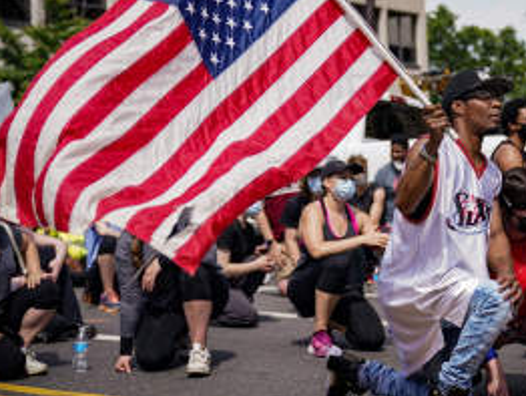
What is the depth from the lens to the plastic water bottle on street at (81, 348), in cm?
748.4
